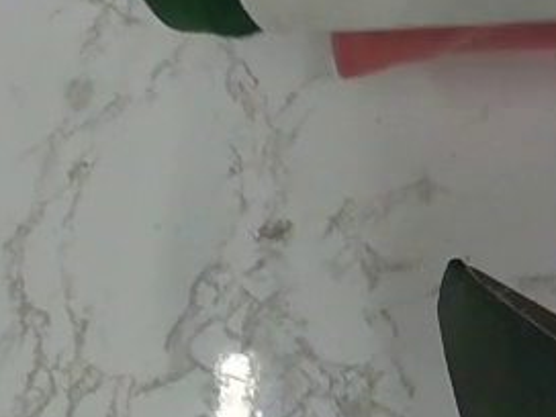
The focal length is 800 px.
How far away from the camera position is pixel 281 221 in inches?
10.31

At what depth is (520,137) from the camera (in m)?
0.243

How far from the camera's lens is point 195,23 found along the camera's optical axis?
204 millimetres

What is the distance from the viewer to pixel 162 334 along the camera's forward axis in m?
0.267

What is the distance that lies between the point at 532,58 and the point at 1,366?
209 mm

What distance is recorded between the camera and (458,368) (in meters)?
0.145

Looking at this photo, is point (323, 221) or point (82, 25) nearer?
point (323, 221)

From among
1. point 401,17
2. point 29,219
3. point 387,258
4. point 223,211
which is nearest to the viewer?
point 401,17

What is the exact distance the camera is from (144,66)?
290mm

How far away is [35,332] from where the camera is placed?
28.3 cm

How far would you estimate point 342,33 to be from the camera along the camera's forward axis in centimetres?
19.2

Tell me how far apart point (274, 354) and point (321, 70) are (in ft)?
0.309

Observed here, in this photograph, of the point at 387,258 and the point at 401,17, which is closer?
the point at 401,17

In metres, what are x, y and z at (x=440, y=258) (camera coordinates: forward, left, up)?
(0.244, -0.048, -0.015)

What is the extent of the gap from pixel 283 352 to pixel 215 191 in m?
0.059

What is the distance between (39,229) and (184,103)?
72 millimetres

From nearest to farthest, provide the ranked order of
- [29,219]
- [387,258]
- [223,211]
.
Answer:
[387,258] < [223,211] < [29,219]

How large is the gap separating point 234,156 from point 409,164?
59 mm

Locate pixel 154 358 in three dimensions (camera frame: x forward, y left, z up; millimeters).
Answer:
(266, 41, -50)

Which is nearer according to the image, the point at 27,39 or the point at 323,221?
the point at 323,221

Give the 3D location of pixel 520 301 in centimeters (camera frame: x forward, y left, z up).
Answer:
(12.6, -3.7, -1.4)

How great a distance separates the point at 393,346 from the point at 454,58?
9.2 cm

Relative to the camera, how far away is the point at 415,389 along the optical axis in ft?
0.783
